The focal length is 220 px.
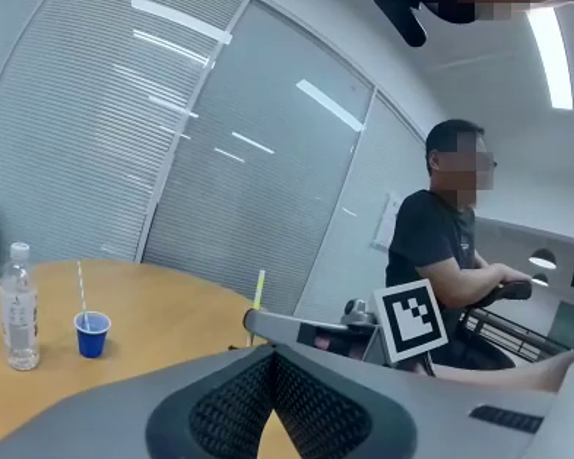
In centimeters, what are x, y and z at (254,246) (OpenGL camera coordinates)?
(-19.4, -10.2, -131.6)

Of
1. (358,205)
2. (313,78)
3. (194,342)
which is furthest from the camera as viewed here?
(358,205)

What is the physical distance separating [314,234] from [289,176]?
437 mm

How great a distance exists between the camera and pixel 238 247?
4.164 ft

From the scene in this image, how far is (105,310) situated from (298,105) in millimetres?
1394

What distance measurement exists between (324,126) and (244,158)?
59.8cm

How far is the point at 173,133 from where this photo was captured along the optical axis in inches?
38.80

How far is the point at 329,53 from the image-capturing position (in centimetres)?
129.2

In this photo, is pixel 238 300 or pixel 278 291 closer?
pixel 238 300

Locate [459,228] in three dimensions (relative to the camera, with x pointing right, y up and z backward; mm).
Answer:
(544, 5, -607)

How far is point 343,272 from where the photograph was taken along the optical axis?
5.621ft

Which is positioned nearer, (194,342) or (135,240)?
(194,342)

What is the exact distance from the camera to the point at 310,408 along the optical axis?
7.0 centimetres

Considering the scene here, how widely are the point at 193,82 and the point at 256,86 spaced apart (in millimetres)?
350

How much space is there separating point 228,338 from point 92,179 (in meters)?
0.991

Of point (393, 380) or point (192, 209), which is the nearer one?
point (393, 380)

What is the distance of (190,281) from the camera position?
0.951 metres

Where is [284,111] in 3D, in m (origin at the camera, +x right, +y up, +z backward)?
(-0.011, 0.705, -1.234)

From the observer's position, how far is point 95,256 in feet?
2.965

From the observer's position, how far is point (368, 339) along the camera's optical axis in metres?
0.175

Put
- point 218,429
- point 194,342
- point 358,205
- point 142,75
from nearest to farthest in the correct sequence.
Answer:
point 218,429
point 194,342
point 142,75
point 358,205

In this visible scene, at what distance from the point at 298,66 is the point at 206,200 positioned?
1.015 meters

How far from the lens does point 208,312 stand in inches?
29.13
